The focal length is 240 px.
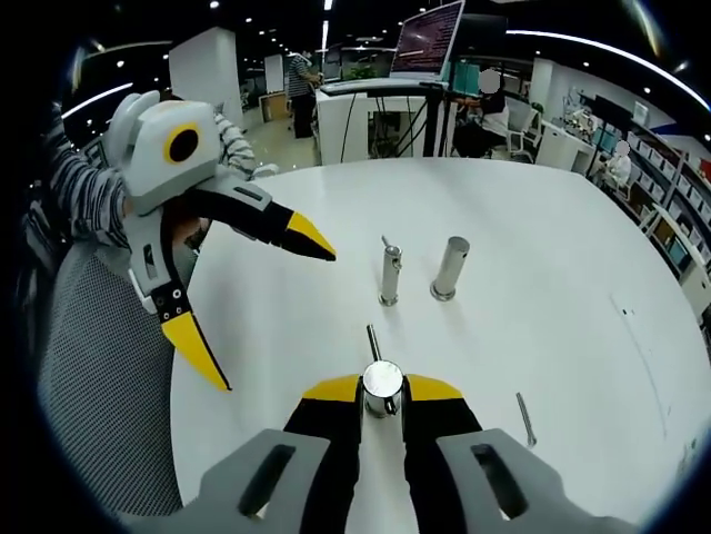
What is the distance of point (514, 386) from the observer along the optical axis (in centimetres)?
15.9

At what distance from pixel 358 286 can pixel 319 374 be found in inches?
3.76

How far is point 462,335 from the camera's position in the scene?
7.74 inches

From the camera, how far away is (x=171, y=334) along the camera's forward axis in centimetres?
8.9

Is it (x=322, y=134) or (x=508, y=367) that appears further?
(x=322, y=134)

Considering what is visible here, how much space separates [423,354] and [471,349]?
0.145ft

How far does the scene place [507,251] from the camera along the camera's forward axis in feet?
0.891

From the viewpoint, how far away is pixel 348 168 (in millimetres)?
427

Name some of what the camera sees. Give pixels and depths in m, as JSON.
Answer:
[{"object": "loose cotter pin", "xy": [526, 417], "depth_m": 0.137}, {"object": "gripped pin", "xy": [382, 378], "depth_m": 0.111}]

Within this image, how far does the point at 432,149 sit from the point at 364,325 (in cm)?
67.8

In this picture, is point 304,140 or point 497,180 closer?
point 497,180

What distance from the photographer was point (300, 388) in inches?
6.49

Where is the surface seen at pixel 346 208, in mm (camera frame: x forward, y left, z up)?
(331, 34, 92)

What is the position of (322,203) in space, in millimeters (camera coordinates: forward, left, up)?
(341, 71, 104)

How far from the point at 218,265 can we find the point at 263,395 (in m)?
0.182

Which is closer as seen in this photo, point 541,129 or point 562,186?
point 562,186

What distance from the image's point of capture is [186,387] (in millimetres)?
151

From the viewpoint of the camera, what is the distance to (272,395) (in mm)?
159
